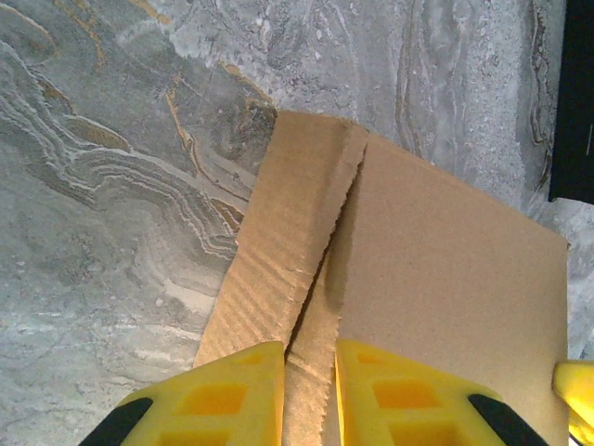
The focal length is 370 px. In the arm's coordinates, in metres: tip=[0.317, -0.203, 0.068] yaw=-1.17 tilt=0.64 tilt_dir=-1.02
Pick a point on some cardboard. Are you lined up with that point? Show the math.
Cardboard: pixel (438, 276)
Going straight down, the gripper lands at: (258, 314)
Offset right in the image ≈ 0.062 m
Offset up in the image ≈ 0.002 m
Image right, in the arm's axes = (cos(yaw), sin(yaw)) = (cos(-1.17), sin(-1.17)) = (0.390, -0.921)
Image up, in the arm's axes = (-sin(yaw), cos(yaw)) = (0.921, 0.390)
Move = offset right × image right + offset up × image up = 0.062 × (0.390, -0.921) + 0.002 × (0.921, 0.390) = (0.026, -0.056) m
Target = tip + move = (0.317, -0.203) + (0.026, -0.056) = (0.343, -0.259) m
Distance to move = √(0.026² + (-0.056)²) = 0.062 m
Lined up (within 0.02 m)? 0.062 ≥ 0.02, so no
